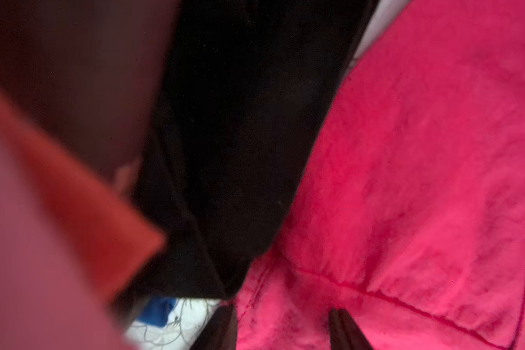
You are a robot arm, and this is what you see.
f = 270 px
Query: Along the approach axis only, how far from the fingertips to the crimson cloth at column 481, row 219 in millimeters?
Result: 16 mm.
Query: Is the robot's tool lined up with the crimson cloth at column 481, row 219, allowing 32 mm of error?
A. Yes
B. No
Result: B.
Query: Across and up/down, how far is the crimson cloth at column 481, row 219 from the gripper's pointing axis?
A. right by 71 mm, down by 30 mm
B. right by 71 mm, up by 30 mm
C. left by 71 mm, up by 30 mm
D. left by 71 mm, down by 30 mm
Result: B.
